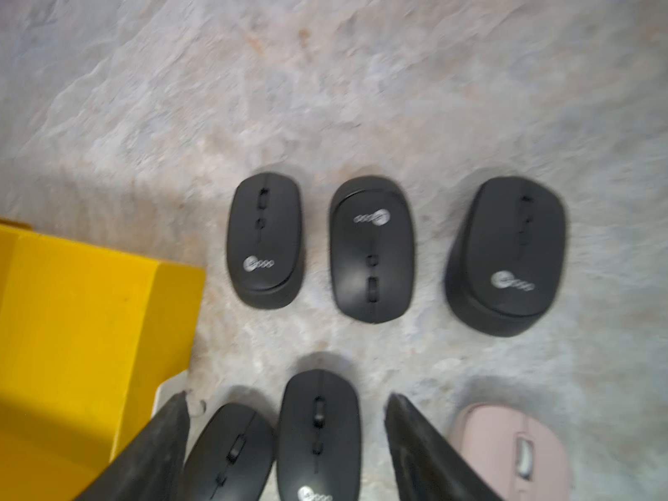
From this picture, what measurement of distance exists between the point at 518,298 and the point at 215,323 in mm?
216

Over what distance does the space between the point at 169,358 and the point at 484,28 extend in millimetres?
334

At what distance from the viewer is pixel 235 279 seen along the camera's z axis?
200mm

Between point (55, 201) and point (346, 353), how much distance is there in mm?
306

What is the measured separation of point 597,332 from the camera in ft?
0.688

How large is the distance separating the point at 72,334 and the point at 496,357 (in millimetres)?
350

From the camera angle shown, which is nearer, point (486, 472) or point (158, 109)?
point (486, 472)

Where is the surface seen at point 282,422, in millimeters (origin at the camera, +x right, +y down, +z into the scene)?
(-37, 113, 195)

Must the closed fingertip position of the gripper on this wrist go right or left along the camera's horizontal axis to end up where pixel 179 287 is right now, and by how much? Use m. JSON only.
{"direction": "left", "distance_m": 0.101}

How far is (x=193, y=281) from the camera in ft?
0.687

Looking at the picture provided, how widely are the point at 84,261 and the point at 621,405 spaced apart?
42.2cm

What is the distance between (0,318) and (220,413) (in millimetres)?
243

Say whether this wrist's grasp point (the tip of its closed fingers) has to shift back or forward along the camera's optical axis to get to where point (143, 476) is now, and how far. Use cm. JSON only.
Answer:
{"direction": "back", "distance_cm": 3.4}

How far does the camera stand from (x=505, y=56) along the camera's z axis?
0.754 ft

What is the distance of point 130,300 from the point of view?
8.98 inches

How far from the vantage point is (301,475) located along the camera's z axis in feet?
0.602

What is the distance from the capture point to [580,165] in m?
0.221

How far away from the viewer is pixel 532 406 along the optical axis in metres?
0.207

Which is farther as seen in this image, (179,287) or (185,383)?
(185,383)

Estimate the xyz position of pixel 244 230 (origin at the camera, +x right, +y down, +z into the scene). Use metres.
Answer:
(-0.068, -0.014, 0.204)

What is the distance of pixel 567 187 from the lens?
0.220 meters

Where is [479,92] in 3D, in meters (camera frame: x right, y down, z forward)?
(0.108, -0.111, 0.229)

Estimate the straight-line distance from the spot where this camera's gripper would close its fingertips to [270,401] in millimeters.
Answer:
143

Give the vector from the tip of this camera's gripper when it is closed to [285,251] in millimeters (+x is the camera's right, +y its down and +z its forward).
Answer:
(-25, -50, 107)
